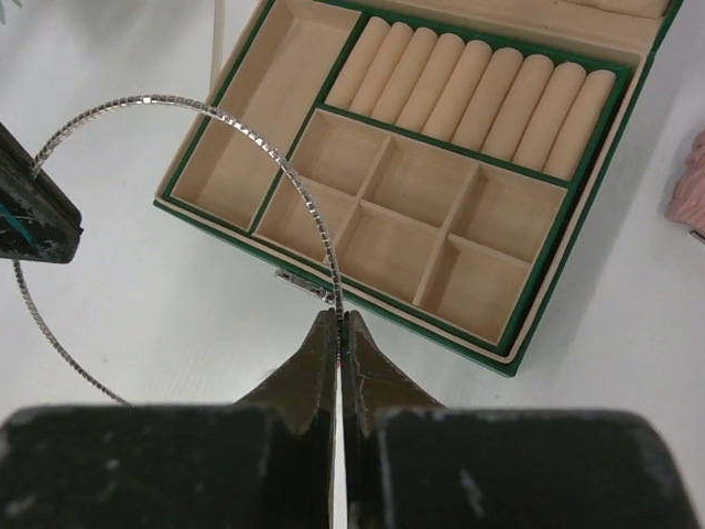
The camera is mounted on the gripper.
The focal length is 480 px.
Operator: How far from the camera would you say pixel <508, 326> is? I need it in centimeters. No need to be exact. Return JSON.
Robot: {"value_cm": 22}
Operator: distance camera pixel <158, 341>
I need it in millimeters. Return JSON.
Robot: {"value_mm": 333}
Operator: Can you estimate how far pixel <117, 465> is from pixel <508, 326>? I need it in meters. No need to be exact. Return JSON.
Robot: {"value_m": 0.21}
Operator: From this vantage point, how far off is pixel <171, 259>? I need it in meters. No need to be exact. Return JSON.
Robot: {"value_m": 0.35}
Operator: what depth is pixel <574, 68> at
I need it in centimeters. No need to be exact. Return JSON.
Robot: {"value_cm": 24}
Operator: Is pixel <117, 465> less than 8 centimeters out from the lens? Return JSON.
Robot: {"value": true}
